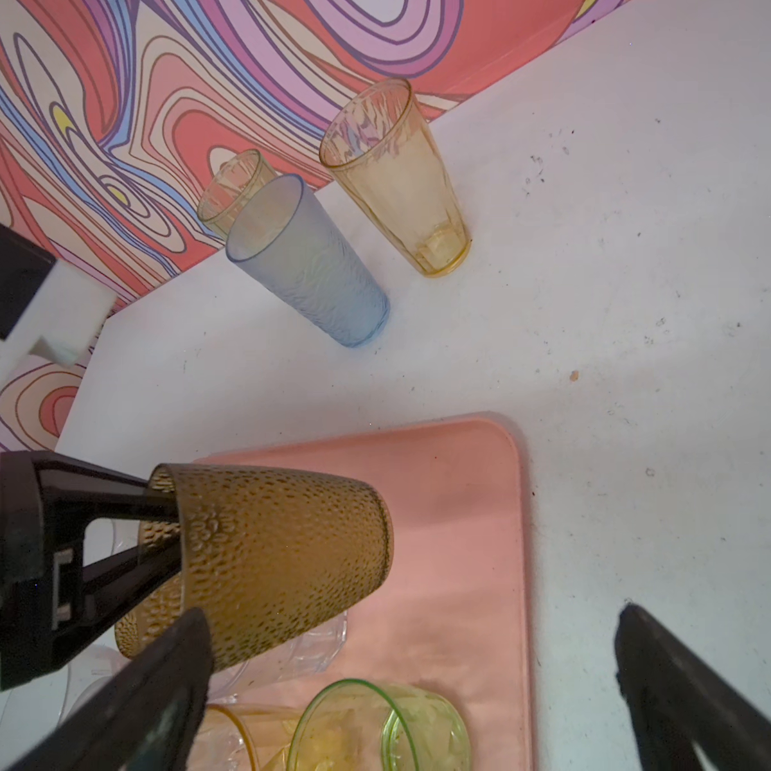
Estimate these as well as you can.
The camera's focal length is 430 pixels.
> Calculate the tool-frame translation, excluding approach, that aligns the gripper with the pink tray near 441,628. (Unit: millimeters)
right: 25 / down: 166
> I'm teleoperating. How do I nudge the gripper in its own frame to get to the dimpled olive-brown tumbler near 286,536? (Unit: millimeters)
left: 45 / down: 40 / forward: 66
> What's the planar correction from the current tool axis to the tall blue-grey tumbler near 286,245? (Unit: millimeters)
left: 83 / up: 30
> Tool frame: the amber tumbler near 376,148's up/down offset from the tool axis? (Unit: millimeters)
up: 89
